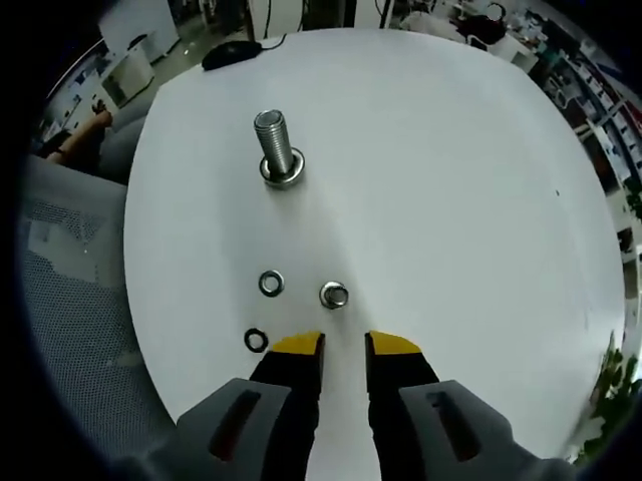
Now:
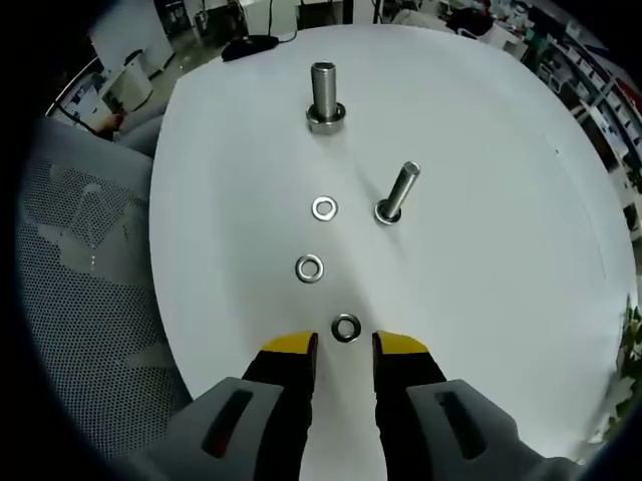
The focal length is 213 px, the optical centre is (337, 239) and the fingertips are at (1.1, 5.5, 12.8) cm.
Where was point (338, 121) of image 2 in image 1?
[294, 177]
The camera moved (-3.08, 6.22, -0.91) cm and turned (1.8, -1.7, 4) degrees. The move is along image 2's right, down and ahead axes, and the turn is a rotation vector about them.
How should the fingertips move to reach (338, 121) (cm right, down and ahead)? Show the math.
Same point in image 1: (294, 177)
Lens distortion: too large to triangulate
Depth by eye: about 16.3 cm
Right of the camera: about 0.1 cm
Down from the camera: about -10.2 cm
Offset = (right, down, depth) - fingertips = (0.1, -10.2, 16.3) - (1.1, 5.5, 12.8) = (-1.0, -15.7, 3.5) cm
Is that point where the fingertips would close? no
